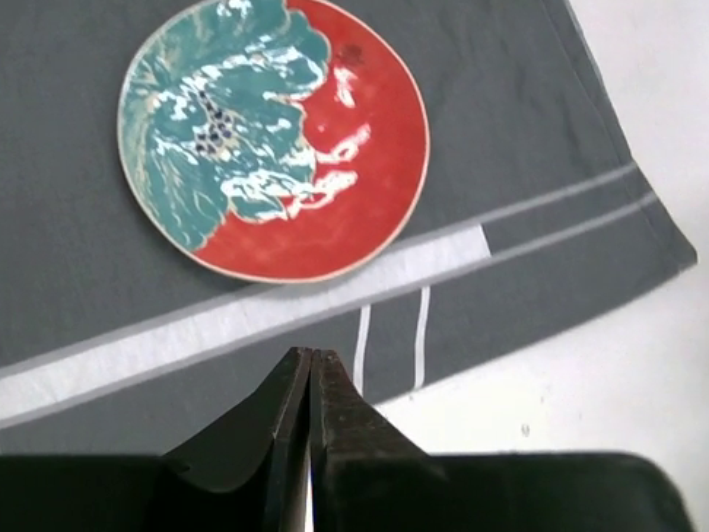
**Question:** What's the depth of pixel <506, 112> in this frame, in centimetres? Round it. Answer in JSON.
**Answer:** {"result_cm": 47}

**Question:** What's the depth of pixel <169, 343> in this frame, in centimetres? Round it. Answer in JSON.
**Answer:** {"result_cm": 37}

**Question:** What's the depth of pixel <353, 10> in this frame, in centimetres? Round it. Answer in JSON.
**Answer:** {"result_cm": 45}

